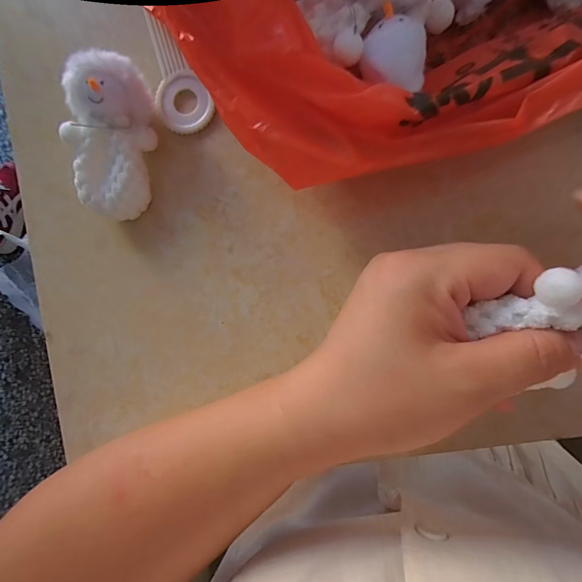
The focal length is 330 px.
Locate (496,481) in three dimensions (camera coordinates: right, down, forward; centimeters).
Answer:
(14.1, 13.0, 22.8)

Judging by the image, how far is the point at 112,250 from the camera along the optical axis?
211 millimetres

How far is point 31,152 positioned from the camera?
0.216m

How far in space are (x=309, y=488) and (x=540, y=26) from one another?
0.303 meters

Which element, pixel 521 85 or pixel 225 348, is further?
pixel 225 348

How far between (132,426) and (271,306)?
0.119 m

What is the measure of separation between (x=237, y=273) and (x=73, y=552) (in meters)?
0.150

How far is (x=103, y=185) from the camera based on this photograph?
0.191 metres

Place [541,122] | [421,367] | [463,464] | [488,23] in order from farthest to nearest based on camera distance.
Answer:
[463,464]
[488,23]
[541,122]
[421,367]

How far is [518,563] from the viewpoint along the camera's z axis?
0.425 feet

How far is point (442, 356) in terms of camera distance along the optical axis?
10.8 centimetres

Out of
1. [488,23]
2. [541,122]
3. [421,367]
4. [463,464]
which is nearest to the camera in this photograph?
[421,367]

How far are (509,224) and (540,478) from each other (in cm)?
20.0

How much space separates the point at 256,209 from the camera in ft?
0.652

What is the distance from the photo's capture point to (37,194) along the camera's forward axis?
21.7cm

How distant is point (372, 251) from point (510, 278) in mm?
81

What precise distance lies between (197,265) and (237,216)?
0.039m

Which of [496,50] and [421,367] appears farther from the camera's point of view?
[496,50]

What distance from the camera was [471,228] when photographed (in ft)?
0.597

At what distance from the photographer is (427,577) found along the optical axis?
12.8 centimetres

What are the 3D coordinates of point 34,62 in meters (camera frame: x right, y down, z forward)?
(-0.168, -0.150, 0.219)

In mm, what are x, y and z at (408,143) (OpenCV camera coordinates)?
(50, -64, 144)

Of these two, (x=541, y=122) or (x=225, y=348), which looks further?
(x=225, y=348)
